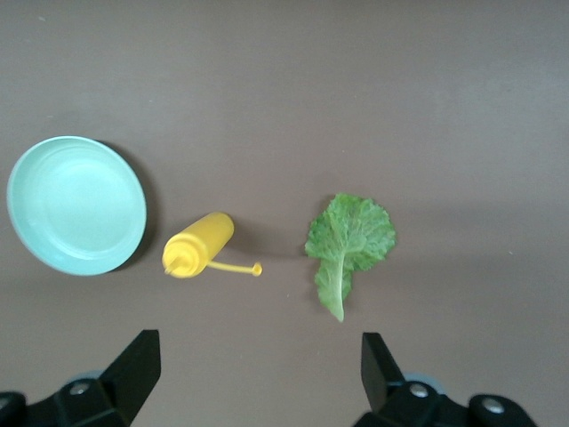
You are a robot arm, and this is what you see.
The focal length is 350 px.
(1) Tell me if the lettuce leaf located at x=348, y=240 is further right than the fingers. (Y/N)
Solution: Y
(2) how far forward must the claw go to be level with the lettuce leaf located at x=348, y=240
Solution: roughly 31 cm
